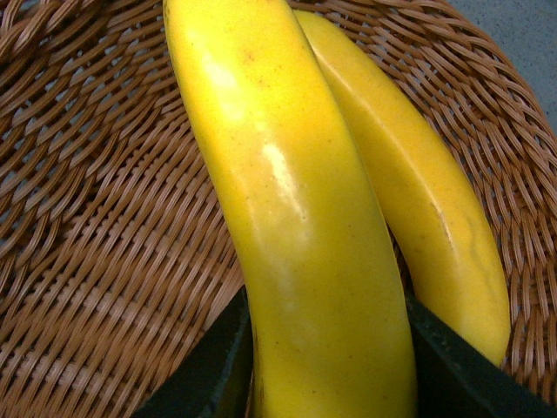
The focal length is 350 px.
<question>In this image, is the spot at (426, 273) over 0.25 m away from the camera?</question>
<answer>no</answer>
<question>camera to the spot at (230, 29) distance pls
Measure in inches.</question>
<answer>Approximately 2.9 in.</answer>
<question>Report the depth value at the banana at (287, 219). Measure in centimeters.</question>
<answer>I'd say 7.0 cm.</answer>
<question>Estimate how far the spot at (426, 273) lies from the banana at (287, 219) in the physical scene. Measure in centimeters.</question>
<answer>I get 9.9 cm.</answer>
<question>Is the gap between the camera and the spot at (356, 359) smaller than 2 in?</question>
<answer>no</answer>
